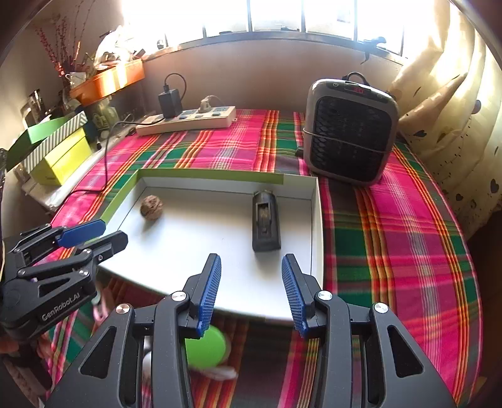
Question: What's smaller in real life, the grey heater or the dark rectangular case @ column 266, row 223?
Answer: the dark rectangular case

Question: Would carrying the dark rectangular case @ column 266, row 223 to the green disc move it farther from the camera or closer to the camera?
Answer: closer

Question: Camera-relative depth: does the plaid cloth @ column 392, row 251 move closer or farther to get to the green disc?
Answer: closer

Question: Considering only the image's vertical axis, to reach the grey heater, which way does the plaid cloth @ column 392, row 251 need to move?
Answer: up

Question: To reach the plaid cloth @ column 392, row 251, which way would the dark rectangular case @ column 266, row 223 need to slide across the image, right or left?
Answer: right

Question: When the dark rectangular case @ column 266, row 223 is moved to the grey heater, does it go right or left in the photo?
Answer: right

